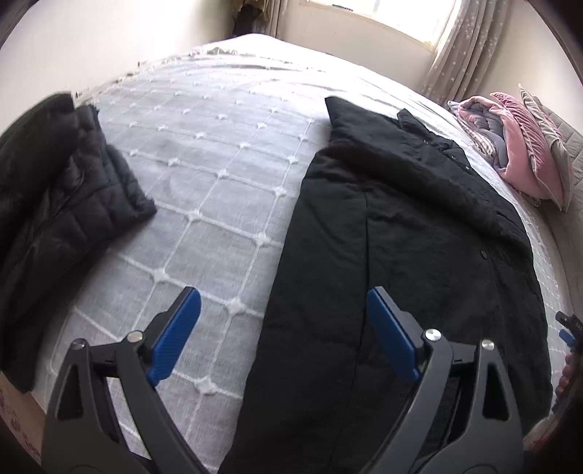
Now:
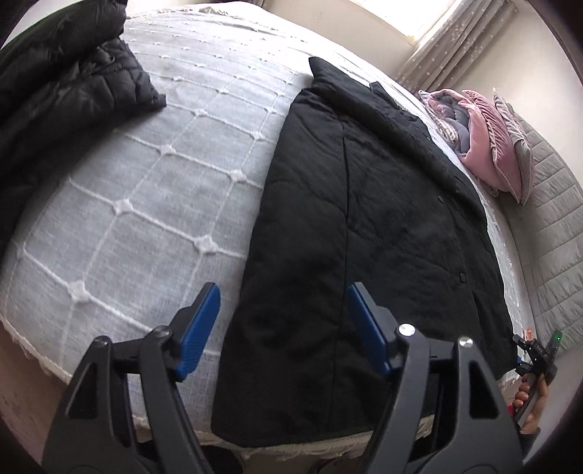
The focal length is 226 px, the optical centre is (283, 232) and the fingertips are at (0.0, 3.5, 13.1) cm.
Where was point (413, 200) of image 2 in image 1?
[450, 278]
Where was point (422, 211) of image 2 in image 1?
[462, 286]
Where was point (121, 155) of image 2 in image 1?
[118, 282]
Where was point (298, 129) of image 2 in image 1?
[307, 230]
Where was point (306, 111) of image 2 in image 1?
[320, 191]
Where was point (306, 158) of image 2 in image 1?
[314, 279]
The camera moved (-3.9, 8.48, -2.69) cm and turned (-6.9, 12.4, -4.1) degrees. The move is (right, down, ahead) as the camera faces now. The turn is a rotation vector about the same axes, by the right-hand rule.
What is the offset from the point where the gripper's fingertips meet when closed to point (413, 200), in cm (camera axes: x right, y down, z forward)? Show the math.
Match in image 1: (450, 278)
Lens distortion: too large to triangulate
Depth ≈ 28.0 cm
Right of the camera ≈ 18.5 cm
Down from the camera ≈ -4.5 cm
Offset = (right, down, depth) - fingertips = (18.5, -4.5, 28.0) - (0.0, 3.5, 13.1) = (18.5, -8.0, 14.9) cm
Between the fingers? no
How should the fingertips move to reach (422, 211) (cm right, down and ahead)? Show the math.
Match in image 1: (462, 286)
Lens distortion: too large to triangulate
Depth ≈ 28.1 cm
Right of the camera ≈ 20.3 cm
Down from the camera ≈ -3.0 cm
Offset = (right, down, depth) - fingertips = (20.3, -3.0, 28.1) - (0.0, 3.5, 13.1) = (20.3, -6.5, 15.0) cm
Between the fingers? no
